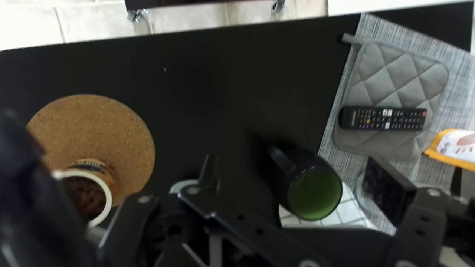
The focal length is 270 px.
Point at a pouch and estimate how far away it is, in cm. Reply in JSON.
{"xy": [458, 147], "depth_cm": 49.9}
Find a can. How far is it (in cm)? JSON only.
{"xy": [91, 196], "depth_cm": 39.2}
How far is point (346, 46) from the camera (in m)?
0.464
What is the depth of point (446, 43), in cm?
50.4
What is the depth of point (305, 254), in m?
0.072
